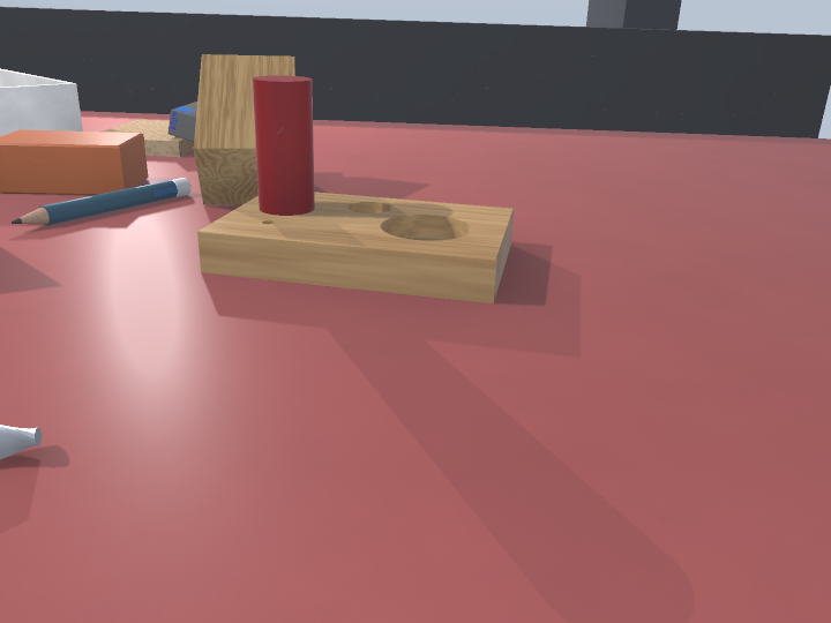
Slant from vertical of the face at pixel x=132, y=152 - 0°
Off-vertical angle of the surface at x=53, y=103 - 0°
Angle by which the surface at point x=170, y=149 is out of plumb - 0°
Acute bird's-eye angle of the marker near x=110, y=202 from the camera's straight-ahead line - 35°
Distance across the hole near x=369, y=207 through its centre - 25 millimeters
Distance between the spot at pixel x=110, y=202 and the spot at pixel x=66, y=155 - 62 millimeters
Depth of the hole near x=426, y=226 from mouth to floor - 13 millimeters
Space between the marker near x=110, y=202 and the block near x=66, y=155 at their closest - 19 millimeters
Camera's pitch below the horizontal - 23°
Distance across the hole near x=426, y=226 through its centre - 47 millimeters
